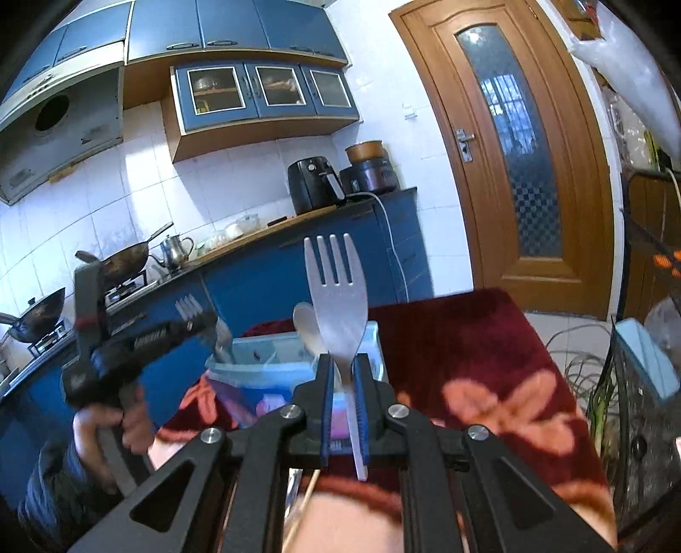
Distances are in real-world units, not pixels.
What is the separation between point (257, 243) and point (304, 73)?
43.86 inches

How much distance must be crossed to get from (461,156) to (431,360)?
1246 mm

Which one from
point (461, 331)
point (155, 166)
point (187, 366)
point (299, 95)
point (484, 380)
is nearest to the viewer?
point (484, 380)

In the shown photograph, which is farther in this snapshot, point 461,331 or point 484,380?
point 461,331

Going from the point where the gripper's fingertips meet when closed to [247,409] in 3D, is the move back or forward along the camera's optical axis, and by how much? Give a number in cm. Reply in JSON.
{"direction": "forward", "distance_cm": 10.6}

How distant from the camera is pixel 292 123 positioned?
1142 mm

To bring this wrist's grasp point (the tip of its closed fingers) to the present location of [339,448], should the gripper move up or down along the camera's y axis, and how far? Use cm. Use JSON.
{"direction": "down", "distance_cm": 11.9}

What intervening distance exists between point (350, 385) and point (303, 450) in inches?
2.28

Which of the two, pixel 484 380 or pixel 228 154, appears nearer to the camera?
pixel 484 380

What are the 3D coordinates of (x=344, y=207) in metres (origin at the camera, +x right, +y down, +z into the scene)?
(0.012, -0.366, 1.050)

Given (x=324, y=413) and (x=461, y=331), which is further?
(x=461, y=331)

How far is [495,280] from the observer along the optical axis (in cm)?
130.9

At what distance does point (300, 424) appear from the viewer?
0.258 feet

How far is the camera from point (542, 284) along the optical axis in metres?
1.087

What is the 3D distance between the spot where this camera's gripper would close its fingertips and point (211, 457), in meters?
0.081

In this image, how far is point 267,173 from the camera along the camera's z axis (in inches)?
52.61

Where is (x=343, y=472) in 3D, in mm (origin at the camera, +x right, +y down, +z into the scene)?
(2, 172, 211)

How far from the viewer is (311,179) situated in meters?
1.177

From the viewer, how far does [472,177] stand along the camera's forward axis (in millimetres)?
1142

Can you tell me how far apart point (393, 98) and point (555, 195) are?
1.032 m

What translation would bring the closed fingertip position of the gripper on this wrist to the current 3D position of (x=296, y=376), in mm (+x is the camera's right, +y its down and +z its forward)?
(-37, 29, 73)

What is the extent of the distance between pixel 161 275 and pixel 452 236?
155.7cm

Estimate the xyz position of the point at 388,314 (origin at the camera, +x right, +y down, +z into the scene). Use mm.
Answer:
(90, 37, 491)

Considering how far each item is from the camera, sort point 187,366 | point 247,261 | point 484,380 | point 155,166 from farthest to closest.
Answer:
1. point 155,166
2. point 247,261
3. point 187,366
4. point 484,380

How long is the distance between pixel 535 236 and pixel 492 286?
0.401 m

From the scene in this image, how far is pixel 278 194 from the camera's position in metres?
1.402

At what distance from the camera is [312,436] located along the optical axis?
0.075 meters
